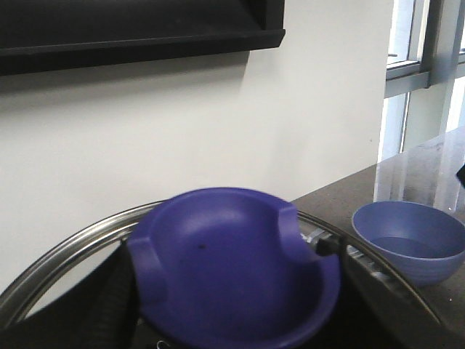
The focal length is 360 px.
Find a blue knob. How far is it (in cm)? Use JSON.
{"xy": [233, 266], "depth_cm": 11.0}
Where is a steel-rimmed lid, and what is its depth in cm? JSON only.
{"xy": [66, 251], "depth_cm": 15.9}
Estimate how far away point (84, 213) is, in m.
0.45
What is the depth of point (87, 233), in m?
0.17
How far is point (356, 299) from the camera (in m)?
0.09
